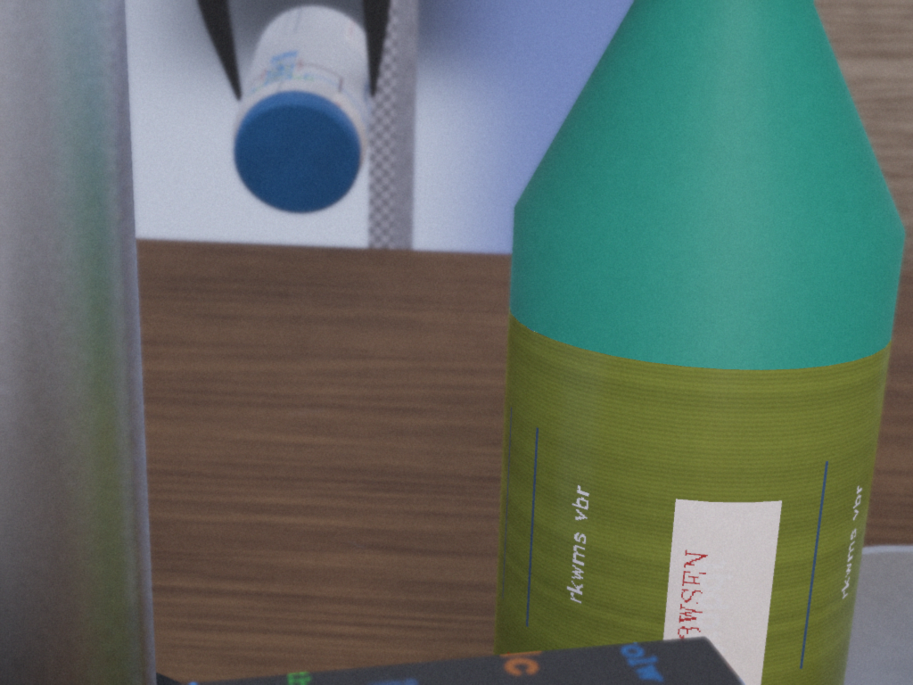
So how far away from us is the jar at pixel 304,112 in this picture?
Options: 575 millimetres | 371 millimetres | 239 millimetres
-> 575 millimetres
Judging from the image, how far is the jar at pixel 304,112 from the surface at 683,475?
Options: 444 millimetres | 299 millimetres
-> 444 millimetres
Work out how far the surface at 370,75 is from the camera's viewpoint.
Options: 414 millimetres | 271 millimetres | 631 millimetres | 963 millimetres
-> 631 millimetres
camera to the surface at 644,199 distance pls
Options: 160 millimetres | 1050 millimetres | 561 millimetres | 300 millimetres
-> 160 millimetres
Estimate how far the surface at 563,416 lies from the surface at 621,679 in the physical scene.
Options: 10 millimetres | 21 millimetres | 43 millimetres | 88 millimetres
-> 88 millimetres
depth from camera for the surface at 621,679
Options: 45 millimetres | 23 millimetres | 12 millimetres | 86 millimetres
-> 86 millimetres
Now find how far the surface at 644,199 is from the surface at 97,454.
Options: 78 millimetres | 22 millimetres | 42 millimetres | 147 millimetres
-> 78 millimetres
